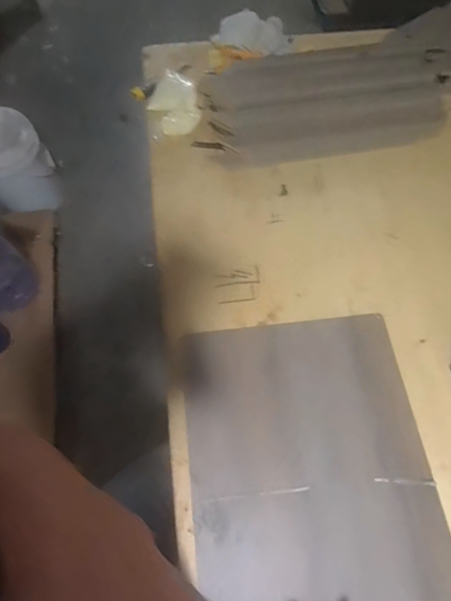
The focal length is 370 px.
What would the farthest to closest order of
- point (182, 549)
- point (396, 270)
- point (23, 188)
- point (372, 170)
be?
point (23, 188), point (372, 170), point (396, 270), point (182, 549)

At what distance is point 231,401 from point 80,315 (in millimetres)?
1055

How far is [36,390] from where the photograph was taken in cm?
138.8

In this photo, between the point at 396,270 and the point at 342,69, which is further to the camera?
the point at 342,69

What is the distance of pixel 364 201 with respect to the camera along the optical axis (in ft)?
2.521

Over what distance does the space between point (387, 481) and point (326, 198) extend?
1.778 ft

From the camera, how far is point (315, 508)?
0.547m

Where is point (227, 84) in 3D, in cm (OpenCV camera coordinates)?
(0.5, -47.6, 80.4)

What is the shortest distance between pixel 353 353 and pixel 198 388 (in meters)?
0.275

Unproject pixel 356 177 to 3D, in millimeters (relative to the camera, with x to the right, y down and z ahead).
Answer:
(282, -264, 785)

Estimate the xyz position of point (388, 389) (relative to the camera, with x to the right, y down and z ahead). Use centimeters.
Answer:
(27.3, 14.9, 61.1)

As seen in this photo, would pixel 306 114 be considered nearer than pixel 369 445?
No

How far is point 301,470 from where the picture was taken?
56.5 cm

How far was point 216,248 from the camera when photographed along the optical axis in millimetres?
716

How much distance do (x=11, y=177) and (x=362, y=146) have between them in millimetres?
1351

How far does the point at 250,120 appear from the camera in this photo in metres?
0.809

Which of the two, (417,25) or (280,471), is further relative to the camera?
(417,25)

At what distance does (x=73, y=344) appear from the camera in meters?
1.428

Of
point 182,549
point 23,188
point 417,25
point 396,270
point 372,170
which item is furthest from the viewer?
point 23,188

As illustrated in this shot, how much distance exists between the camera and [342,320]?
67.8cm

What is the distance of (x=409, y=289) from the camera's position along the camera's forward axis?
70.2cm

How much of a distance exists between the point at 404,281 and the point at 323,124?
384mm

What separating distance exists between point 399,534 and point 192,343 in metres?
0.429
